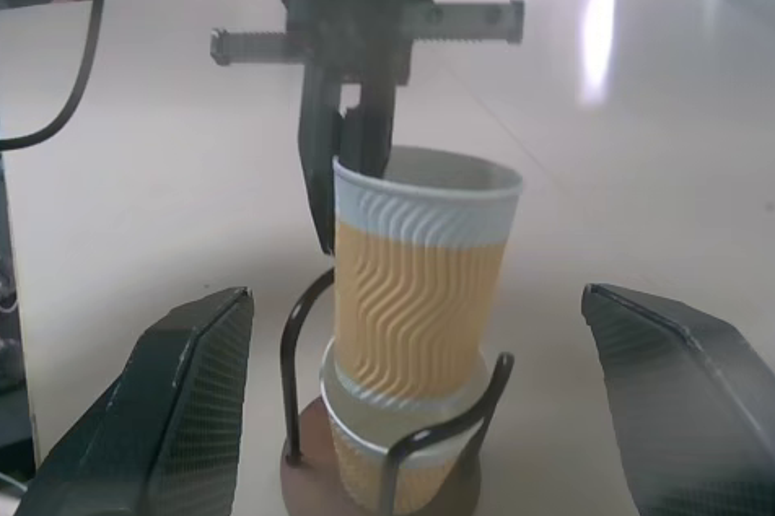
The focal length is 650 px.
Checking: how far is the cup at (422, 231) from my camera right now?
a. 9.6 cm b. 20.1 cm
b.

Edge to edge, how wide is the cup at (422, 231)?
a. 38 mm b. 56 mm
b.

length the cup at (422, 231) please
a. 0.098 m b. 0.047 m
a.

